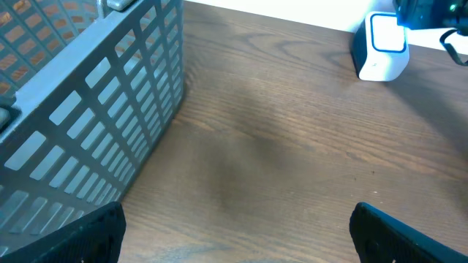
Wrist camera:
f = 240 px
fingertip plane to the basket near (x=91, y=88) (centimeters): 10.9
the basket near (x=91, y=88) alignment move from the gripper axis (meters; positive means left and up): +0.112, +0.021
